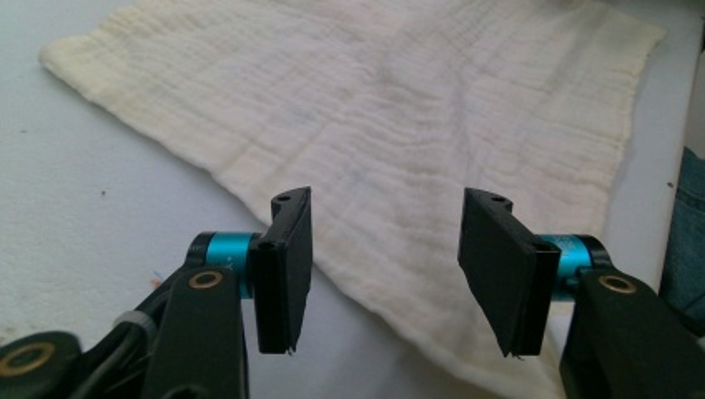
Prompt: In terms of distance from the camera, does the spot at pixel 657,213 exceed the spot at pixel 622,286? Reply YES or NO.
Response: YES

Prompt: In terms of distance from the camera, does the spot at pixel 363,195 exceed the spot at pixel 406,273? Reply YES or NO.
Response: YES

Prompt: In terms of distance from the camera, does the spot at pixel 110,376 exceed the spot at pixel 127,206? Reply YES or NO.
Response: NO

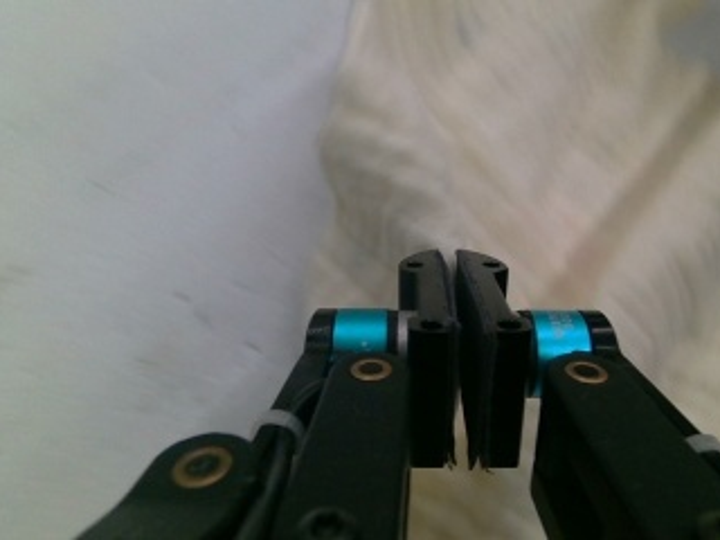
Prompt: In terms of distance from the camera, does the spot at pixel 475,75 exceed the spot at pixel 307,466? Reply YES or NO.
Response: YES

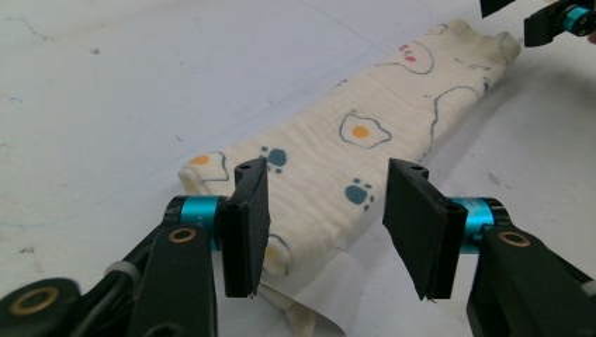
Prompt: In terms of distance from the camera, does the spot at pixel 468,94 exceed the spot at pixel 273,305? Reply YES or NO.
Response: YES

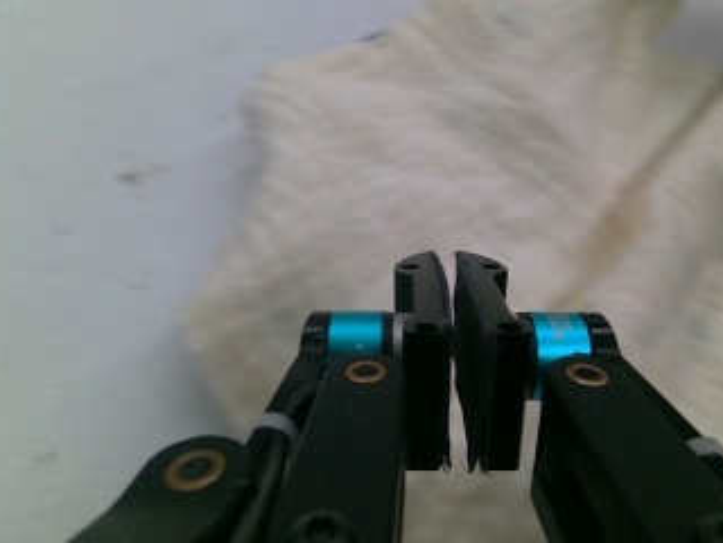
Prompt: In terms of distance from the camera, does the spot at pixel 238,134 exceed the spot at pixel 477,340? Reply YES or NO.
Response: YES

